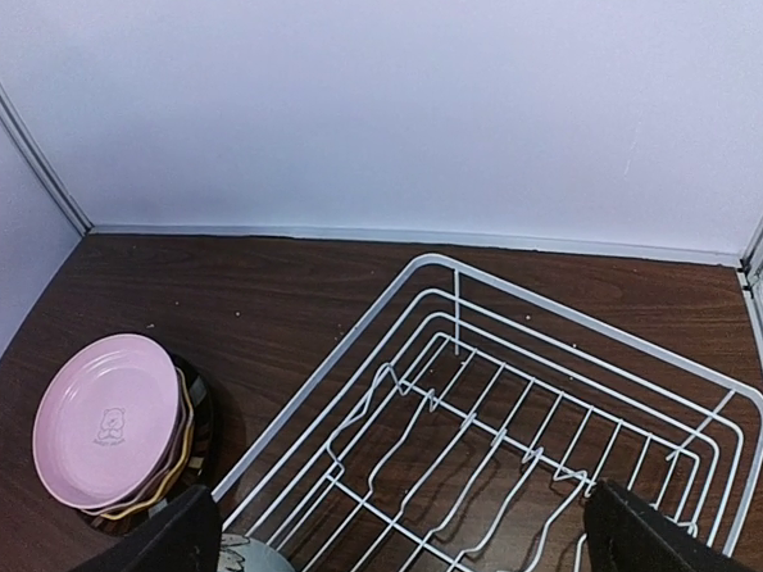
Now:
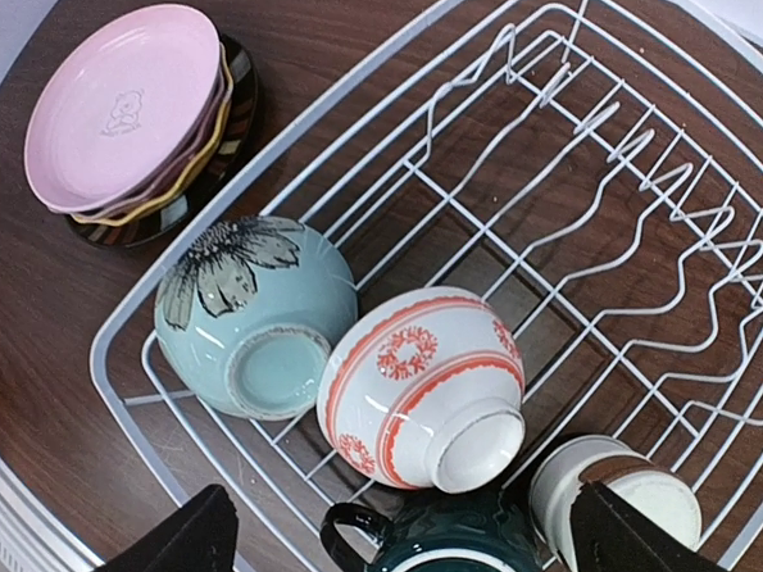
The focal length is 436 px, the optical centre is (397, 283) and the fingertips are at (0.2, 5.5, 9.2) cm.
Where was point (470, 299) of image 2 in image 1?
out of view
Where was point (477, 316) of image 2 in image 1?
out of view
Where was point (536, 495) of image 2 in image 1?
out of view
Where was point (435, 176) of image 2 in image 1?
[356, 481]
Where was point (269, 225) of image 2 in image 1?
[223, 541]
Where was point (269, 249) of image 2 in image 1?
[222, 561]
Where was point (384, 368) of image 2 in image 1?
out of view
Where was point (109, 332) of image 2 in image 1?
out of view
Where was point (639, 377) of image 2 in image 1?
out of view
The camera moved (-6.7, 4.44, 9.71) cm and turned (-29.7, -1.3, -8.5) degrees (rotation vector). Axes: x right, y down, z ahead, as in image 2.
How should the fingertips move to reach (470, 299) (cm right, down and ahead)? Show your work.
In image 1: out of view, so can't triangulate
Estimated depth ≈ 21.1 cm
Right of the camera = (x − centre x) × depth / focal length = (470 − 397) × 21.1 / 436 = 3.5 cm
Down from the camera = (y − centre y) × depth / focal length = (299 − 283) × 21.1 / 436 = 0.8 cm
Offset = (right, down, depth) − fingertips = (3.5, 0.8, 21.1) − (0.2, 5.5, 9.2) = (3.3, -4.7, 11.9) cm
Between the fingers? no
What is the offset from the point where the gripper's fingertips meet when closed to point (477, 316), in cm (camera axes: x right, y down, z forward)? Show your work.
In image 1: out of view, so can't triangulate
Estimated depth ≈ 20.1 cm
Right of the camera = (x − centre x) × depth / focal length = (477 − 397) × 20.1 / 436 = 3.7 cm
Down from the camera = (y − centre y) × depth / focal length = (316 − 283) × 20.1 / 436 = 1.5 cm
Offset = (right, down, depth) − fingertips = (3.7, 1.5, 20.1) − (0.2, 5.5, 9.2) = (3.5, -4.0, 10.9) cm
Between the fingers? no
